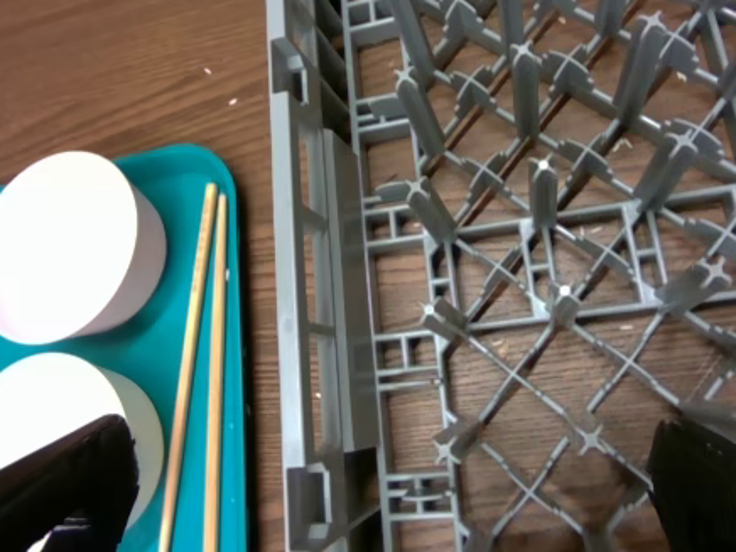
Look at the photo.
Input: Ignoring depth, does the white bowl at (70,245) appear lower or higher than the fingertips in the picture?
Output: higher
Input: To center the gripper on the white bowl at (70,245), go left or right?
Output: left
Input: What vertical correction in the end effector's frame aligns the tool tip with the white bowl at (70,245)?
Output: down 3.1 inches
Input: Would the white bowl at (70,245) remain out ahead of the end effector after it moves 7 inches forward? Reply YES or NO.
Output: YES
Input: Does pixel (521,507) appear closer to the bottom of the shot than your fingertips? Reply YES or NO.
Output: YES
